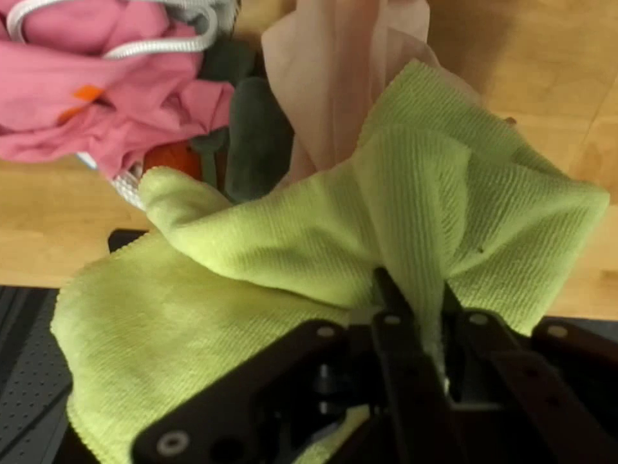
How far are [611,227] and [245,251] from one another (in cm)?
41.5

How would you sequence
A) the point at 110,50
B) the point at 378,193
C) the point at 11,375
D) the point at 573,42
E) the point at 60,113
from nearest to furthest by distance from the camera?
the point at 378,193, the point at 110,50, the point at 60,113, the point at 573,42, the point at 11,375

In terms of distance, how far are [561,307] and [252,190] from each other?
0.390 meters

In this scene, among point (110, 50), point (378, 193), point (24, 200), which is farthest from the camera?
point (24, 200)

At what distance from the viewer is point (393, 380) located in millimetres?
94

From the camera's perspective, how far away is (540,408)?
8.5 centimetres

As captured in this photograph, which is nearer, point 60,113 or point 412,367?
point 412,367

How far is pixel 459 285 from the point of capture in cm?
15.6

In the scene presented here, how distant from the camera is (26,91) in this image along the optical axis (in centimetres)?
29.5

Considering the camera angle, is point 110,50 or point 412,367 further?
point 110,50

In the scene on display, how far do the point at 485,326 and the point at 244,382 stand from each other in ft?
0.212

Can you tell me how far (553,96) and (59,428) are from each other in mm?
1074

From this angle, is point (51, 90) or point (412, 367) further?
point (51, 90)

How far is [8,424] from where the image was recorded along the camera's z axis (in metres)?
0.977

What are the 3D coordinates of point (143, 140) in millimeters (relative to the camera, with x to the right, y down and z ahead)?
(-110, -61, 319)

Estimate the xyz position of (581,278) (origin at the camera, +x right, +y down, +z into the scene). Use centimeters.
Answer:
(28.5, 4.8, 48.6)

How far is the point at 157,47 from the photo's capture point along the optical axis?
28.0cm

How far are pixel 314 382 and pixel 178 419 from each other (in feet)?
0.115

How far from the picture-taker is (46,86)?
294 mm

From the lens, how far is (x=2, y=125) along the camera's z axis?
0.325 meters

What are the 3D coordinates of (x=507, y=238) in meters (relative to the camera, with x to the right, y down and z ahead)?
(0.068, 0.002, 0.160)

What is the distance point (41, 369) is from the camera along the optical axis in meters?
1.109

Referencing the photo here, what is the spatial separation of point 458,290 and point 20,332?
1299 millimetres
